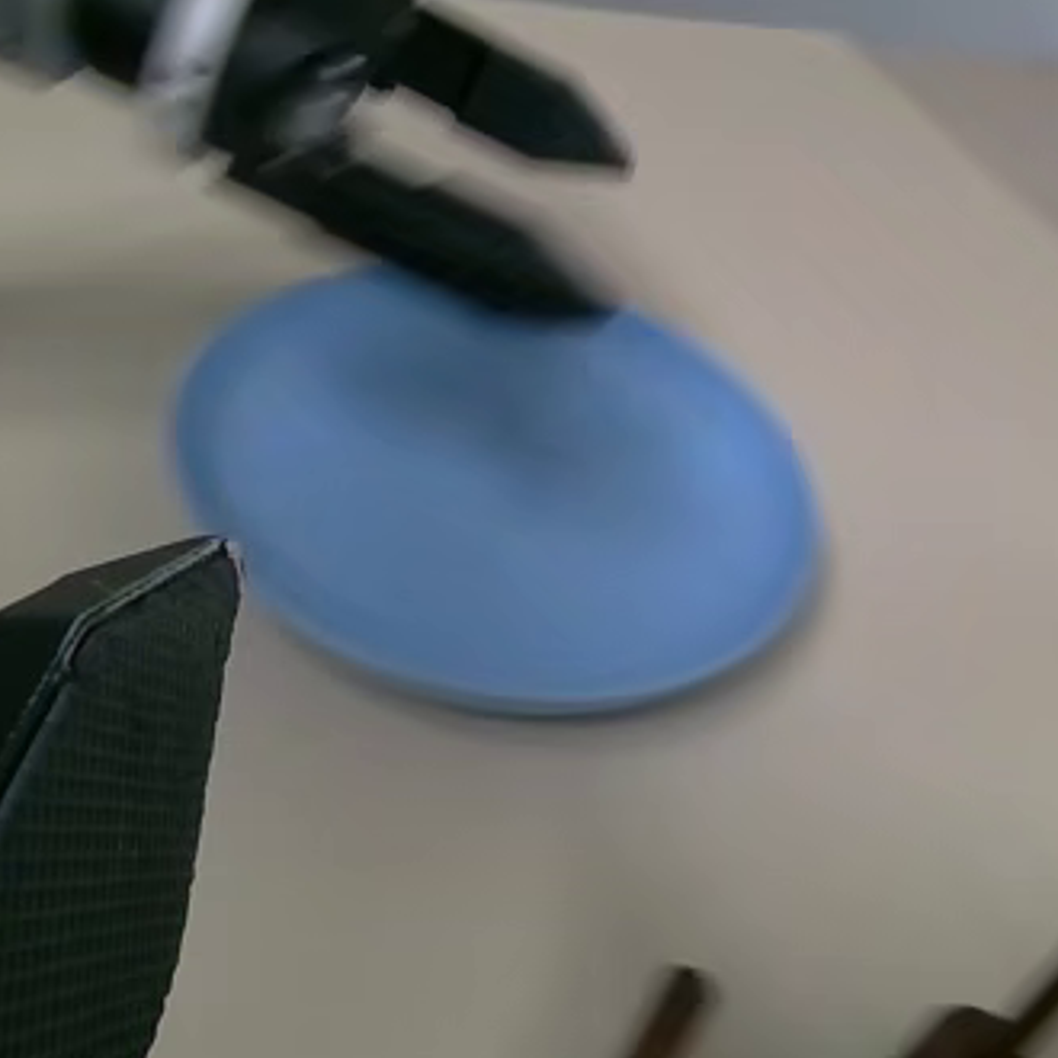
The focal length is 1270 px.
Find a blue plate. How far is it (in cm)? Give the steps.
Location: (517, 520)
Edge pixels: (178, 448), (817, 556)
Span in the image = √((817 − 178)² + (556 − 448)²) = 648 px
True span ≈ 18.6 cm
Distance = focal length × true span ÷ span in the image = 1270 × 18.6 ÷ 648 = 36.5 cm
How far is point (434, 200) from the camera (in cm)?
31.6
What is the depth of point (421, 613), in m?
0.34
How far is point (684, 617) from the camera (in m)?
0.36
